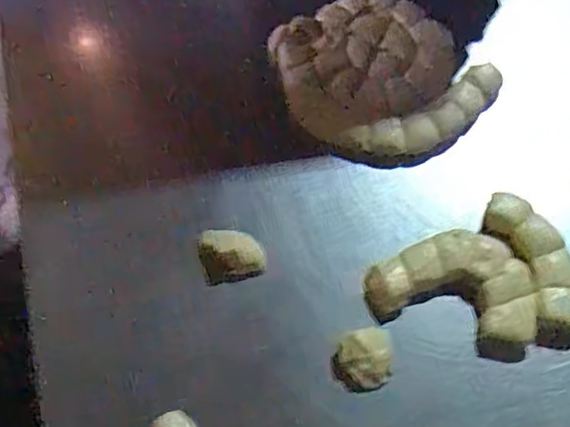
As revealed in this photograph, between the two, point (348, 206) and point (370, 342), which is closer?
point (370, 342)

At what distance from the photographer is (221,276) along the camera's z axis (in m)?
0.589

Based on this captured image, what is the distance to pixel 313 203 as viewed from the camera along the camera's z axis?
0.621 meters

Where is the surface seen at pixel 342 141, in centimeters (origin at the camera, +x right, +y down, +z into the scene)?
(5.9, -7.4, 63.7)

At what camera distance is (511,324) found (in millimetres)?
562

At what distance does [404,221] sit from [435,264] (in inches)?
2.55

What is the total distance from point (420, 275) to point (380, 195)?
100mm

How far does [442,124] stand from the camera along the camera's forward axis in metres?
0.685

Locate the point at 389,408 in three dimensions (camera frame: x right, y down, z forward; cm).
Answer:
(9.4, 17.5, 55.5)

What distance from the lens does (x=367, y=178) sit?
64.5 centimetres

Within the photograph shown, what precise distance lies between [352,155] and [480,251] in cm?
16.5

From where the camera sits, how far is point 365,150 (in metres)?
0.652

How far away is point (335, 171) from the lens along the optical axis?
2.104ft

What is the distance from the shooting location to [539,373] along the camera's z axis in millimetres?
549

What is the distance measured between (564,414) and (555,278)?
0.118m

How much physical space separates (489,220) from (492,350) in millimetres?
127

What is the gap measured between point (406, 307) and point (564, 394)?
0.509 ft

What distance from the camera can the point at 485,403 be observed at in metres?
0.545

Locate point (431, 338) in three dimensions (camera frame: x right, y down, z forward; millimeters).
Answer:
(135, 115, 569)

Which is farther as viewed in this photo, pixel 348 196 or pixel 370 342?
pixel 348 196

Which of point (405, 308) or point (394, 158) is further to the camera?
point (394, 158)
